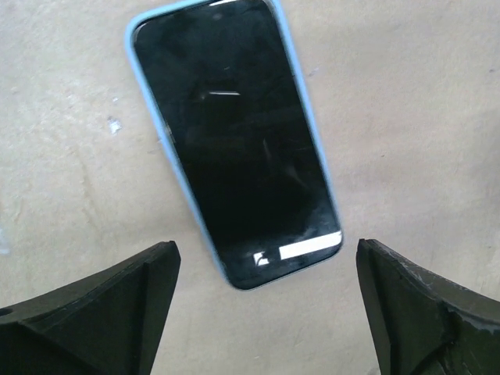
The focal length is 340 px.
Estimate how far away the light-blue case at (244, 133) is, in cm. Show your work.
Real span ≈ 7.7 cm
Opposite edges: (169, 159), (312, 111)
Span in the image = √((312 − 169)² + (159 − 111)²) = 151 px
Depth = focal length × real span ÷ span in the image = 340 × 7.7 ÷ 151 = 17.3 cm
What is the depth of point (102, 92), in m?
0.163
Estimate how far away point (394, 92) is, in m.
0.198
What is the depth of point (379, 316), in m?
0.123
